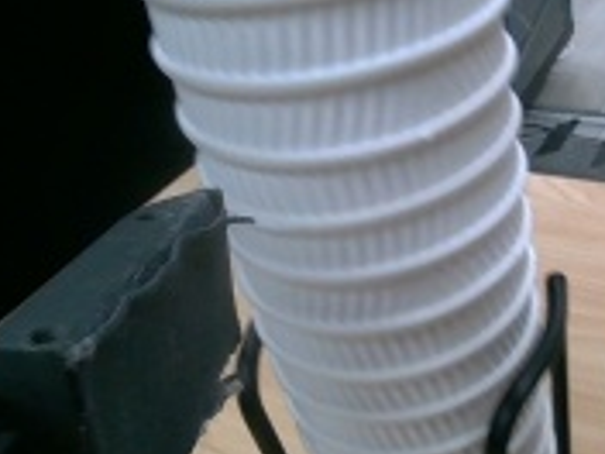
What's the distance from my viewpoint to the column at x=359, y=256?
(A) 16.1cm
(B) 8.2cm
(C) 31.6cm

(A)

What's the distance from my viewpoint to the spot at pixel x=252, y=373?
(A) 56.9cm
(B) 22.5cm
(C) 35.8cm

(B)

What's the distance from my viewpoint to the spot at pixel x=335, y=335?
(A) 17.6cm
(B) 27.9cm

(A)

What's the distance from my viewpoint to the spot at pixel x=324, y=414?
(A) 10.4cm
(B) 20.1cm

(B)

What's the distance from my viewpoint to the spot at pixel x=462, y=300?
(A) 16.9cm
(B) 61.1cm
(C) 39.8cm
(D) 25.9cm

(A)

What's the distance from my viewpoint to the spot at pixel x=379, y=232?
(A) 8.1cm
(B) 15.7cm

(B)

